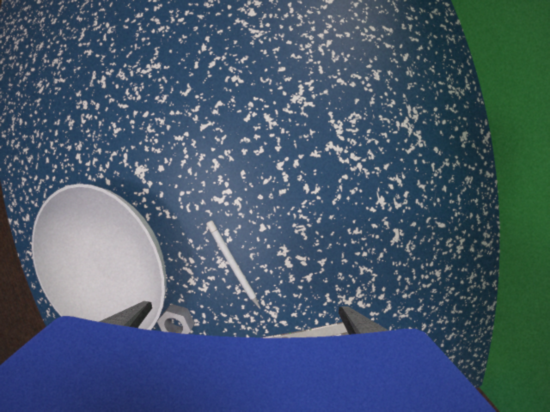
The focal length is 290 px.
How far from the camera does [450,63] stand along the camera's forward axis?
0.291 metres

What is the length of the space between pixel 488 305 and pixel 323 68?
1.382 ft

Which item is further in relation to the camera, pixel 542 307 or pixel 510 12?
pixel 542 307

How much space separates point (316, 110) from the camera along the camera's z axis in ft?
0.988

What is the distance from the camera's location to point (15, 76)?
28.4 centimetres

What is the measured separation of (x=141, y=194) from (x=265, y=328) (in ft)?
0.733

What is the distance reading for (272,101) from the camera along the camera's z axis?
30.0 centimetres

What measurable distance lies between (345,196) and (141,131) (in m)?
0.248

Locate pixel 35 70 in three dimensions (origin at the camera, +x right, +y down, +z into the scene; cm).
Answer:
(-35.5, -20.1, 28.5)

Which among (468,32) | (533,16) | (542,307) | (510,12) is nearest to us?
(533,16)

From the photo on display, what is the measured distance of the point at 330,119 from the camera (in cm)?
30.3

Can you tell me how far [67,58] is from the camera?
28.5cm

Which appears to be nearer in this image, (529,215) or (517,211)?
(529,215)

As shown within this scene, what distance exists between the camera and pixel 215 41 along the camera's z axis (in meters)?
0.288

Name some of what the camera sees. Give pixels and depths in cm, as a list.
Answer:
- pen (232, 262): 31.7 cm
- nut (179, 314): 31.4 cm
- bowl (96, 255): 31.9 cm

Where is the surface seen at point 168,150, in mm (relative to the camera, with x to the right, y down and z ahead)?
(-121, -63, 306)

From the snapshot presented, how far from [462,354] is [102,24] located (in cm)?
73.0

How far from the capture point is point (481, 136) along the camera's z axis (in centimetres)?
30.5
